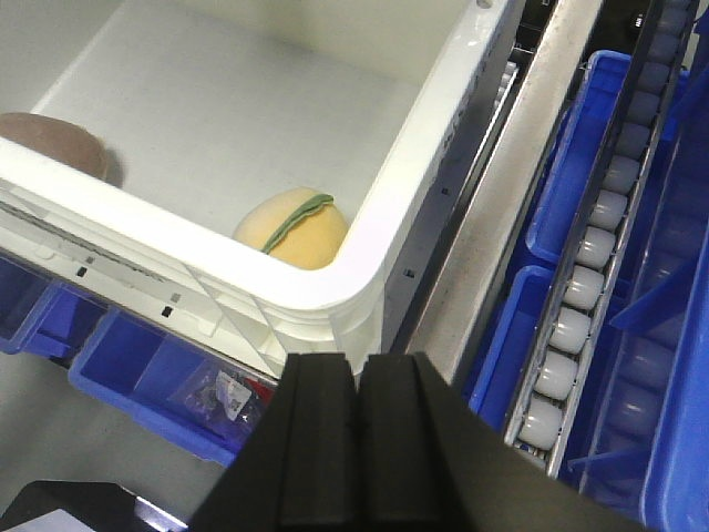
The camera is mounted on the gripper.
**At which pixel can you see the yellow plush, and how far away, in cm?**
(294, 232), 37 cm

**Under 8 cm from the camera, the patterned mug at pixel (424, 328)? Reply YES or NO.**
not in this picture

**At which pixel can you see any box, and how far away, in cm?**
(334, 283), 19 cm

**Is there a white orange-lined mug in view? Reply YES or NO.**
NO

